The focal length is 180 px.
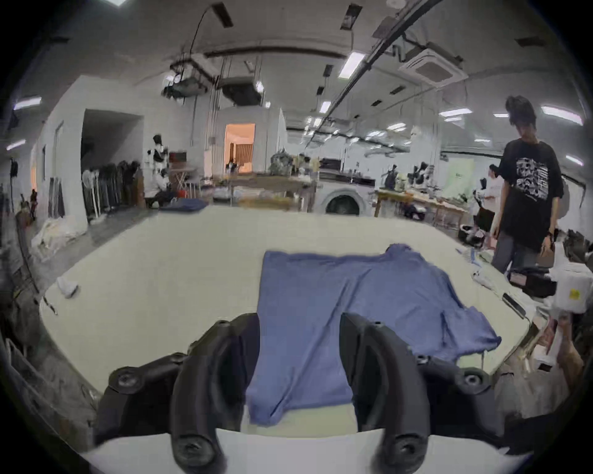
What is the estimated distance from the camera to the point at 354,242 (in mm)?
770

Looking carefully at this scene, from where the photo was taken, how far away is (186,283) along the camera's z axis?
0.392 meters

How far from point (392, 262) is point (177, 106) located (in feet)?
22.103

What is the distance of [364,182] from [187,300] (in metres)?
1.674

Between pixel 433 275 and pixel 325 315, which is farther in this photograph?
pixel 433 275

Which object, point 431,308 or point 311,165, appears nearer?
point 431,308

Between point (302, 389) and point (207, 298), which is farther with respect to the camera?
point (207, 298)

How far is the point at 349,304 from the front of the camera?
397 millimetres

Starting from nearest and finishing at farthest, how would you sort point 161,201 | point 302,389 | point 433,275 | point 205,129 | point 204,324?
point 302,389
point 204,324
point 433,275
point 161,201
point 205,129

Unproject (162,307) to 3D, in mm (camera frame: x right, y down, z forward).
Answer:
(-304, 159, 303)

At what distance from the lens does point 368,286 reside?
468mm

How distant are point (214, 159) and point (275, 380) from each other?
22.794 ft

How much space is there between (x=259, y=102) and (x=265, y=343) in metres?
7.038

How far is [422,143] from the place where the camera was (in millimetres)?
4896

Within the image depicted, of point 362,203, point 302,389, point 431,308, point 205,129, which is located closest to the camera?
point 302,389

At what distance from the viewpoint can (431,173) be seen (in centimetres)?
519.2

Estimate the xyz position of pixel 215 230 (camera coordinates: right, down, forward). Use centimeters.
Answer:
(-35.8, -3.1, 71.9)

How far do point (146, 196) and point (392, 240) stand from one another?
4.107 metres

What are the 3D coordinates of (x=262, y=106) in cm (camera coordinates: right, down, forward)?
(-124.9, -472.8, 511.5)

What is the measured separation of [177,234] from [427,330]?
0.907m

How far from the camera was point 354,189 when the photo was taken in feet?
5.213

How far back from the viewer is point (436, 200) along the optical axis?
1903 mm

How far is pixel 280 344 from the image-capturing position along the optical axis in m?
0.285
